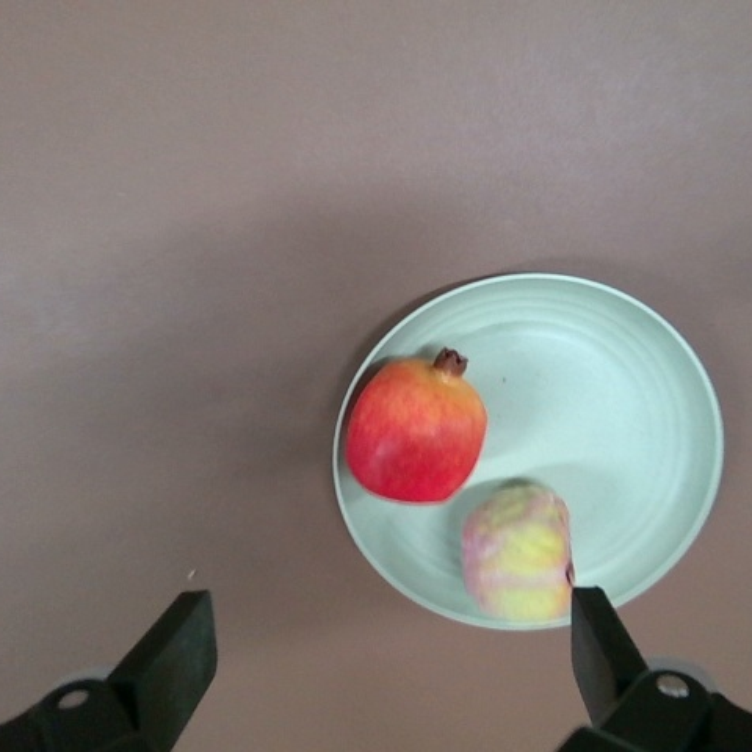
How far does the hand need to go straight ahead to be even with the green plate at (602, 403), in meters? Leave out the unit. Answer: 0.200
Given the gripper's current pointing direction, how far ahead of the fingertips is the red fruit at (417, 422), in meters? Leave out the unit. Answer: 0.138
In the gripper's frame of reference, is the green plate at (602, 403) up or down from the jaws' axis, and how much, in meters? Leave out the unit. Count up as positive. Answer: 0.022
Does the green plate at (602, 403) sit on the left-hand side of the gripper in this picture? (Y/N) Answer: N
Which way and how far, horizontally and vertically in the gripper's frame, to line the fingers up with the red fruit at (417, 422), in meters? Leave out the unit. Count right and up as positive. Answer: (0.004, 0.023)
